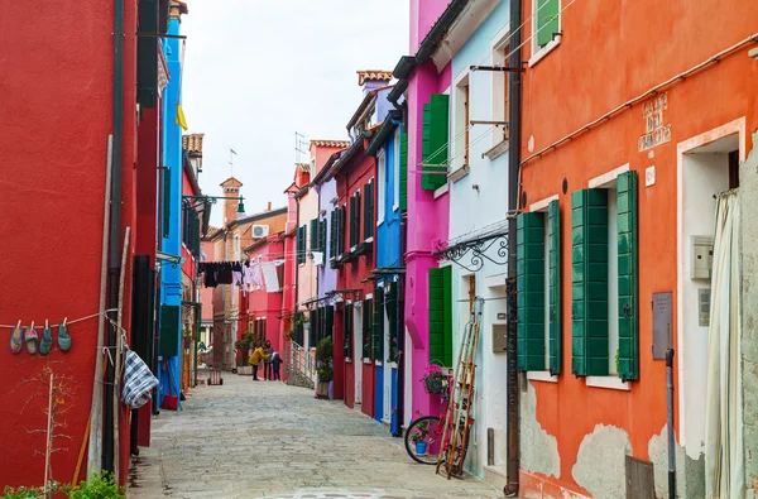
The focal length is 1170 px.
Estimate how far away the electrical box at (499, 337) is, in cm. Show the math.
Edge pixels: (499, 323), (499, 353)
Physical size ~ 35.6 cm
Size in the image = 353 - 323 = 30 px
Distance from the camera = focal length * physical size / size in the image = 1170 * 35.6 / 30 = 1388.4 cm
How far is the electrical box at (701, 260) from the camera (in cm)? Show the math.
Edge pixels: (701, 235), (701, 279)
Physical size ~ 31.6 cm
Size in the image = 279 - 235 = 44 px
Distance from the camera = focal length * physical size / size in the image = 1170 * 31.6 / 44 = 840.3 cm
